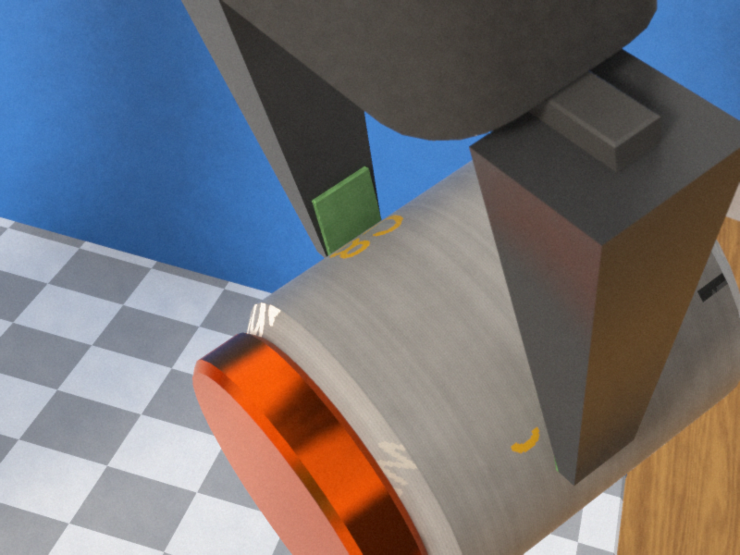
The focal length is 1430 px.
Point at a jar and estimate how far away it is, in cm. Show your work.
Pixel: (425, 393)
Edge pixels: (384, 218), (578, 510)
Size in pixels = √((578 − 384)² + (510 − 218)²) = 351 px
Physical size ≈ 7.8 cm
Depth = focal length × physical size / size in pixels = 1430 × 7.8 / 351 = 31.8 cm
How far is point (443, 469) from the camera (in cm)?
28.9
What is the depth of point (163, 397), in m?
0.74
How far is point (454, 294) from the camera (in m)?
0.30
